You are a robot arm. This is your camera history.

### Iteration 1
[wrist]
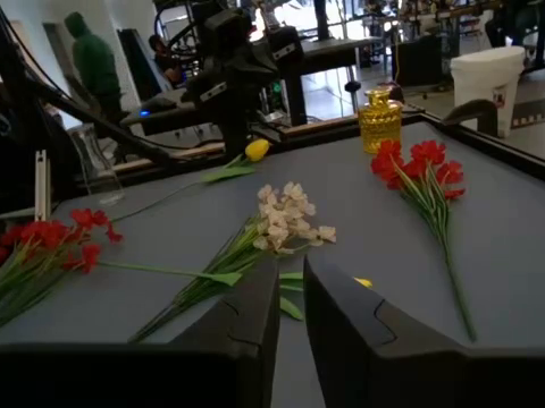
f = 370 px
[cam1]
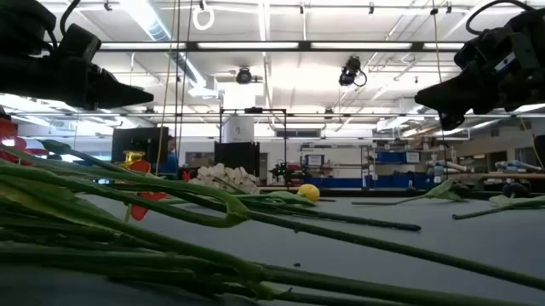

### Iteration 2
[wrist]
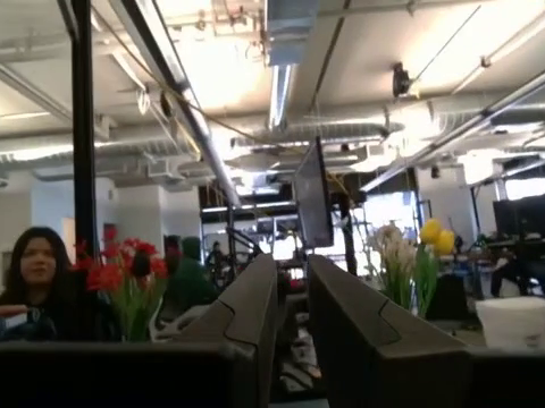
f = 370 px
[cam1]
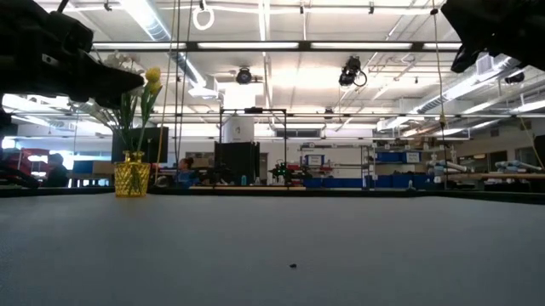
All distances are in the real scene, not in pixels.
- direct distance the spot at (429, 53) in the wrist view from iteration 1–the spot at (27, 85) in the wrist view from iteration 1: 178.3 in
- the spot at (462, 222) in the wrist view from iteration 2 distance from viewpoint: 209.0 in
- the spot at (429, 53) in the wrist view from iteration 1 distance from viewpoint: 168.4 in
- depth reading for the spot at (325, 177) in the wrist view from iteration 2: 47.1 in
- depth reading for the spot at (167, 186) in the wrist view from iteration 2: 219.0 in
